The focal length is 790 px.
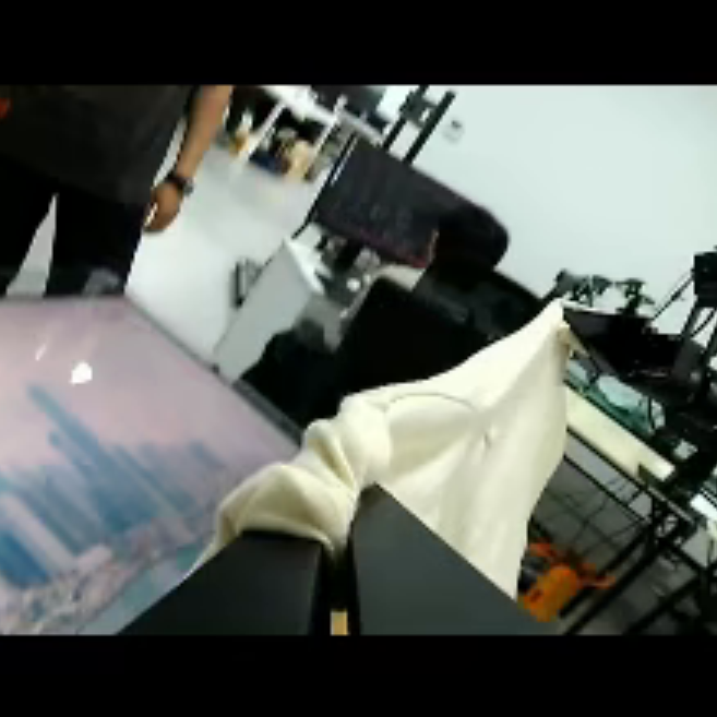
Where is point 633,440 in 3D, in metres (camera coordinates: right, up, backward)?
(1.047, -0.313, -3.021)

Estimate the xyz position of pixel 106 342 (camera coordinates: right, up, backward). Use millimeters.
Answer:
(-406, 26, -1256)

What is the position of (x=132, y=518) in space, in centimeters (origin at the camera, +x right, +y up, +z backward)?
(-27.7, -19.7, -95.2)

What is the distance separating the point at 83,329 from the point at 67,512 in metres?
0.428

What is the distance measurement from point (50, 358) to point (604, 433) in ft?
7.045

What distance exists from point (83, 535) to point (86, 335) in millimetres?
447

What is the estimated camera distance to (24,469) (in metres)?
0.912

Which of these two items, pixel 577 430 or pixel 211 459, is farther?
pixel 577 430

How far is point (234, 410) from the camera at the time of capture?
4.367ft

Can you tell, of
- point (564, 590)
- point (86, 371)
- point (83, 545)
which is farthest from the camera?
point (564, 590)

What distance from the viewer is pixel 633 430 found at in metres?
3.127

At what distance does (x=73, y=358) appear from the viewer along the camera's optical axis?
116.4 centimetres

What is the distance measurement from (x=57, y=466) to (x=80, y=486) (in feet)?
0.126

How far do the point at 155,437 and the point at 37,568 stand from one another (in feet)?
1.140

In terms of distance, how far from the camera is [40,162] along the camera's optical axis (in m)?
1.351

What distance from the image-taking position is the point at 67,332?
3.963 ft

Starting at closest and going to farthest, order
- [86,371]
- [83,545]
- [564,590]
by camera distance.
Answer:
[83,545] < [86,371] < [564,590]

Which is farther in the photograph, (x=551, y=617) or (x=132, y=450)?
(x=551, y=617)

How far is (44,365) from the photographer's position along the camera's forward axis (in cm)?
110.5

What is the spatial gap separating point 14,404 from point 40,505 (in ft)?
0.596

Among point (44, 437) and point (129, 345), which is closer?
point (44, 437)

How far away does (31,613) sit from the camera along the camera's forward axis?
0.751 meters

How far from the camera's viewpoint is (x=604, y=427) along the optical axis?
9.484 ft
